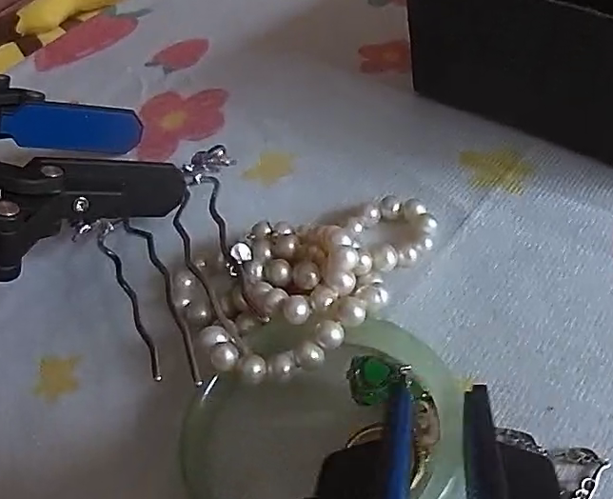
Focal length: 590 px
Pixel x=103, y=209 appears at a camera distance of 6.9 in.
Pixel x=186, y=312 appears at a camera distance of 6.8 in.
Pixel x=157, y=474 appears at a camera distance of 5.6 in.
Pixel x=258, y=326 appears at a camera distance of 6.3 in.
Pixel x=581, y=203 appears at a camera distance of 6.9 in.
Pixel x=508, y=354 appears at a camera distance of 5.7 in.
